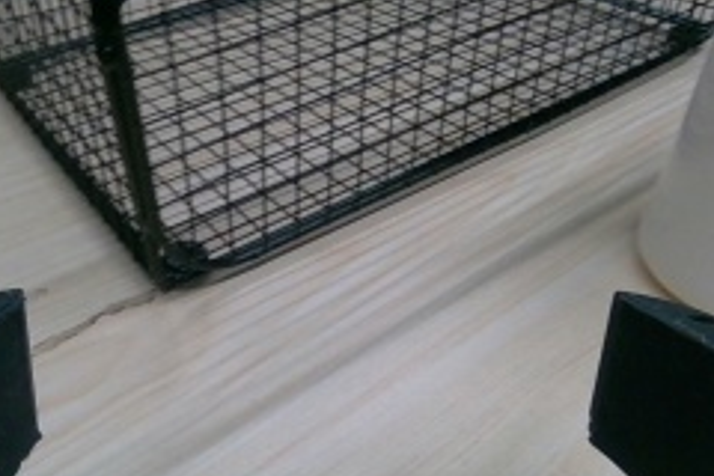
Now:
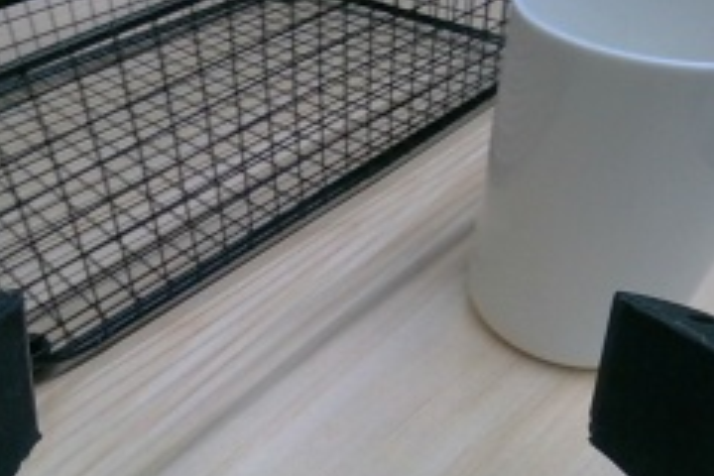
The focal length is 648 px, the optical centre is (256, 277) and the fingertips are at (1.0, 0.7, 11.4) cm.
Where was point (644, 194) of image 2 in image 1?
out of view
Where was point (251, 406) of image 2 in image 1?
[411, 331]
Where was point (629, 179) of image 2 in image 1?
out of view
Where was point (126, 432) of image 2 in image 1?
[285, 340]
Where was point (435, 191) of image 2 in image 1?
[595, 153]
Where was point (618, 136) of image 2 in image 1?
out of view
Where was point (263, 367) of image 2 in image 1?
[422, 297]
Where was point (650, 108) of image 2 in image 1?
out of view
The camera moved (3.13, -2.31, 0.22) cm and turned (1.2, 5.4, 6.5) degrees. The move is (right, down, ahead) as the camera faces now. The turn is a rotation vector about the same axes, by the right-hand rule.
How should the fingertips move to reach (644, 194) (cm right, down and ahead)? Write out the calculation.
Same point in image 1: out of view, so can't triangulate
Depth ≈ 15.0 cm
Right of the camera = (x - centre x) · depth / focal length = (644 - 256) · 15.0 / 648 = 9.0 cm
Down from the camera = (y - centre y) · depth / focal length = (194 - 277) · 15.0 / 648 = -1.9 cm
From the fingertips = (right, down, depth) - fingertips = (9.0, -1.9, 15.0) - (1.0, 0.7, 11.4) = (8.0, -2.6, 3.6) cm
Between the fingers? no
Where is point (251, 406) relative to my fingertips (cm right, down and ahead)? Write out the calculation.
Same point in image 1: (411, 331)
Lens distortion: small
With the camera's turn undone = (411, 331) rotated by (-1.2, -5.4, -6.5) degrees = (354, 329)
Shift in x = 354 - 251 = 103 px
Pixels from centre = 354 - 256 = 98 px
Depth = (focal length · move right - pixels from centre · move ahead) / shift = (648 · 3.13 - 98 · 0.22) / 103 = (2028.24 - 21.56) / 103 = 2006.68 / 103 = 19.5 cm
Right of the camera = (x - centre x) · depth / focal length = (251 - 256) · 19.5 / 648 = -0.2 cm
Down from the camera = (y - centre y) · depth / focal length = (406 - 277) · 19.5 / 648 = 3.9 cm
From the fingertips = (right, down, depth) - fingertips = (-0.2, 3.9, 19.5) - (1.0, 0.7, 11.4) = (-1.2, 3.2, 8.1) cm
Between the fingers? no
